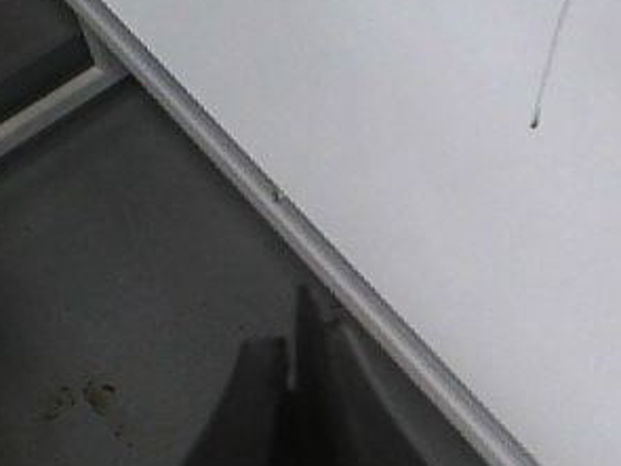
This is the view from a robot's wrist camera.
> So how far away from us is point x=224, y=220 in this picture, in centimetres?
125.4 cm
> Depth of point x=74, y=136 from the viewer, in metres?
1.329 m
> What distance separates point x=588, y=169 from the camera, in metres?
0.360 m
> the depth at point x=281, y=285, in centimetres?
121.2 cm
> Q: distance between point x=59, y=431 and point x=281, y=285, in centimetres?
29.0 cm
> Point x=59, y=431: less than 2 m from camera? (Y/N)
Y
